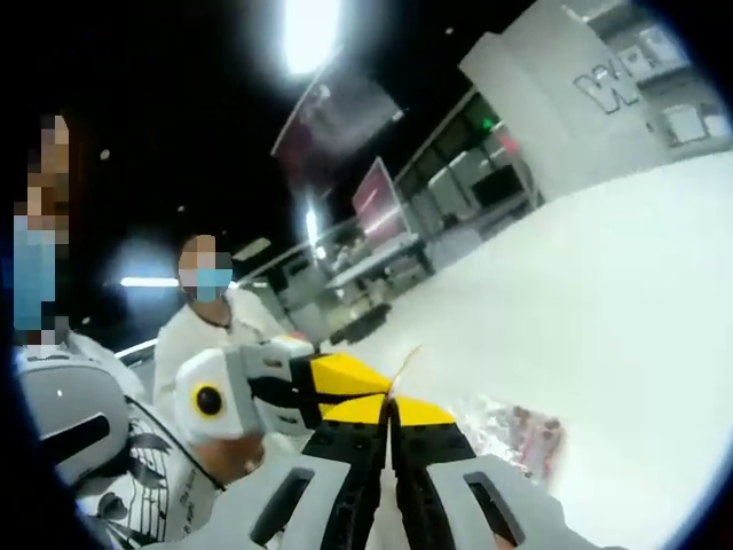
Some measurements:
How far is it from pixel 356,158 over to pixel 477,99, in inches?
about 134.7 inches
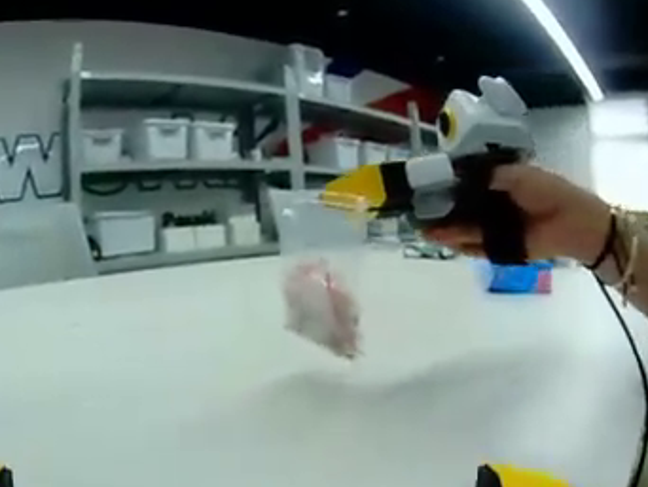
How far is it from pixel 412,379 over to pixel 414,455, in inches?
about 4.5 inches
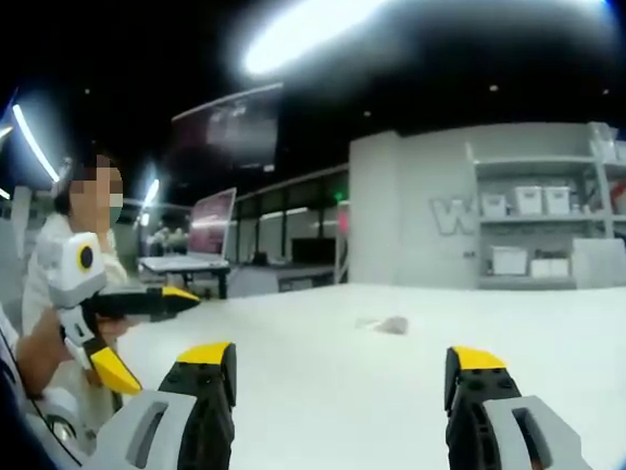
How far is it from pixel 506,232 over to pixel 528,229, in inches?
about 11.9 inches
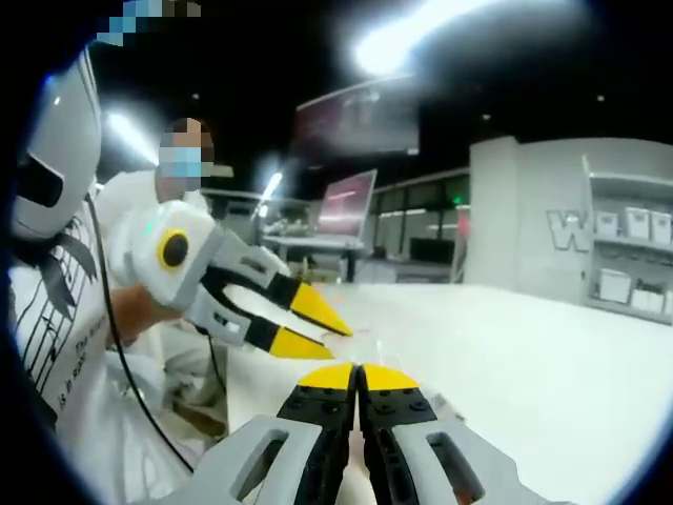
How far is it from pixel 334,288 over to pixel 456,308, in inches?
about 13.4 inches
